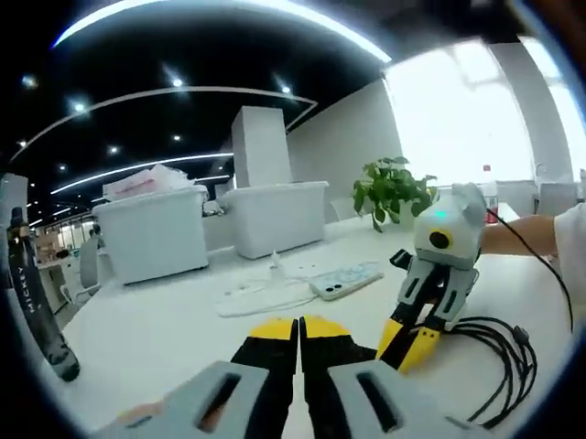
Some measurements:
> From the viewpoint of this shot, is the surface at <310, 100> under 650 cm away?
yes
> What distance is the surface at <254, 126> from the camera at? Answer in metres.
I'd estimate 2.742 m.
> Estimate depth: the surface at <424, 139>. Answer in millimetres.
I'd estimate 1901 mm.
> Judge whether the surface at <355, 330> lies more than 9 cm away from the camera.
yes
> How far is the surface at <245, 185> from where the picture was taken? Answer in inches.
Estimated at 113.7 in.
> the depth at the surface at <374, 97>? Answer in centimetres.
It's roughly 231.8 cm from the lens.
